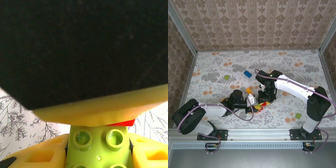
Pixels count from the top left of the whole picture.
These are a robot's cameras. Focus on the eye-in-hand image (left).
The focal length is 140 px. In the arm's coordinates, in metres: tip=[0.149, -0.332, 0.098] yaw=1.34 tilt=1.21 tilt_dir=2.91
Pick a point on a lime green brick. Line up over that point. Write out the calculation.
Lime green brick: pixel (98, 145)
Going straight down, the gripper lands at: (98, 140)
Gap right in the picture ≈ 0.000 m
Gap up in the picture ≈ -0.012 m
Picture right, in the arm's axes = (cos(yaw), sin(yaw)) = (cos(1.34), sin(1.34)) = (0.229, 0.973)
Picture up, in the arm's axes = (-sin(yaw), cos(yaw)) = (-0.973, 0.229)
Move = gap right × picture right + gap up × picture up = 0.000 × (0.229, 0.973) + (-0.012) × (-0.973, 0.229) = (0.012, -0.003) m
Goal = tip + move = (0.149, -0.332) + (0.012, -0.003) = (0.161, -0.335) m
Length of the move = √(0.012² + (-0.003)²) = 0.012 m
Lined up to begin with (within 0.02 m)? 0.012 < 0.02, so yes
